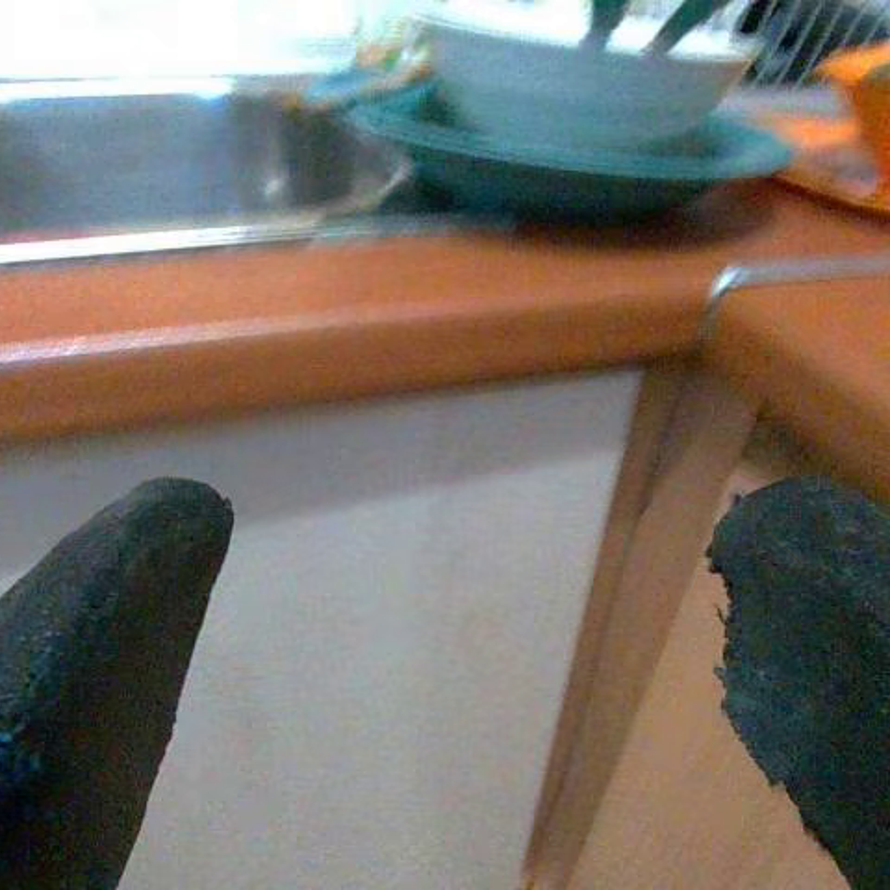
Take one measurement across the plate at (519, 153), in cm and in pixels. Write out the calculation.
True size ≈ 14.9 cm
Edges: (393, 141), (749, 177)
Size in the image = √((749 - 393)² + (177 - 141)²) = 358 px
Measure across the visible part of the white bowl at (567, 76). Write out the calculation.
True size ≈ 13.3 cm
Edges: (433, 63), (723, 93)
Size in the image = √((723 - 433)² + (93 - 63)²) = 292 px
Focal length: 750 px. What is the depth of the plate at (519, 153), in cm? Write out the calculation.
Depth = focal length × true size / size in the image = 750 × 14.9 / 358 = 31.2 cm
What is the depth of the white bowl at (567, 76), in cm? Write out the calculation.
Depth = focal length × true size / size in the image = 750 × 13.3 / 292 = 34.2 cm
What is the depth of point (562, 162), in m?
0.290
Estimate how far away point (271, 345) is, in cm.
25.6
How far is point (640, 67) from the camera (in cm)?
29.8
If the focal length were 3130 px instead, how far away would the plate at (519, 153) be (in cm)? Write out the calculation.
Depth = focal length × true size / size in the image = 3130 × 14.9 / 358 = 130.3 cm
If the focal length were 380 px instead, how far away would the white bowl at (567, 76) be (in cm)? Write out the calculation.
Depth = focal length × true size / size in the image = 380 × 13.3 / 292 = 17.3 cm
